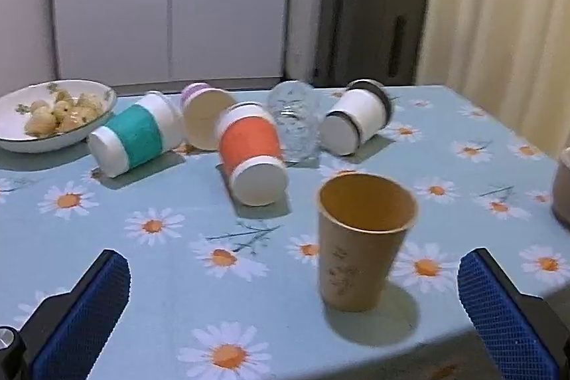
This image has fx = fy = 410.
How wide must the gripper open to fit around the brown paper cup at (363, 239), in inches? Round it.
2 inches
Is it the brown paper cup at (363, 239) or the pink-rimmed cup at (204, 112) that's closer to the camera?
The brown paper cup
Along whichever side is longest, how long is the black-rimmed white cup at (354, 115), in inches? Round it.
4 inches
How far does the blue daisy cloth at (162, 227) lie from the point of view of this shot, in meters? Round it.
0.35 meters
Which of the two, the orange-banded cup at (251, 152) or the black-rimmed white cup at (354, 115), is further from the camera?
The black-rimmed white cup
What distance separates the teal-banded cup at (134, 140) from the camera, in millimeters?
407 millimeters
